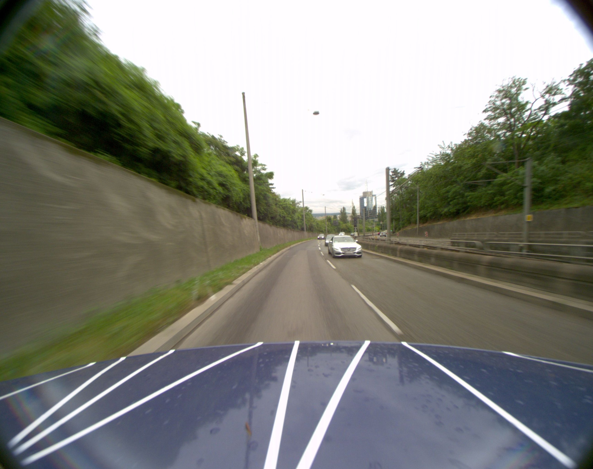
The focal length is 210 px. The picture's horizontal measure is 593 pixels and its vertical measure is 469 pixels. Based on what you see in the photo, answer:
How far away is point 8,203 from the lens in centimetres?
256

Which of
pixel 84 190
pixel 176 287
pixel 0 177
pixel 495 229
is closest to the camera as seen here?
pixel 0 177

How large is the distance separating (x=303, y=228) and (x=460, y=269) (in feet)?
162

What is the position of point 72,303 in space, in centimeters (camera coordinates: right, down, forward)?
(-333, 98, 308)

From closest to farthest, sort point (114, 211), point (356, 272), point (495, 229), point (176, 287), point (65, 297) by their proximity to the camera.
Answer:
point (65, 297)
point (114, 211)
point (176, 287)
point (356, 272)
point (495, 229)

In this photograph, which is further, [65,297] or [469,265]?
[469,265]

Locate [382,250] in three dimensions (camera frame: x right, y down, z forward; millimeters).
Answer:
(5611, 895, 13823)

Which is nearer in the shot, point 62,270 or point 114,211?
point 62,270

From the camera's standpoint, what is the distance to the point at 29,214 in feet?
8.99

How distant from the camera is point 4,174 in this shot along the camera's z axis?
8.40 ft

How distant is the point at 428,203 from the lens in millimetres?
43283

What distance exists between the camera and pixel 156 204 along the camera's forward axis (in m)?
5.27

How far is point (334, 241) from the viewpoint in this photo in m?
16.3

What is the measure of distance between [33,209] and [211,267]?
520 centimetres

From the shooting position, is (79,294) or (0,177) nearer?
(0,177)

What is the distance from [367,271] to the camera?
360 inches

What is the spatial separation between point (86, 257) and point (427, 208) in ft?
173

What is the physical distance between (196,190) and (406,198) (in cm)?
5454

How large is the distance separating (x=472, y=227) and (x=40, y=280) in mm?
38707

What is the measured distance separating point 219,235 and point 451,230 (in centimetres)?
3805

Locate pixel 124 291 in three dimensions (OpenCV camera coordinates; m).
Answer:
(-3.30, 1.04, 3.98)

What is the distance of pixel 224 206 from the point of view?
13198 mm

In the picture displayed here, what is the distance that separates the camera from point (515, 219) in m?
22.9
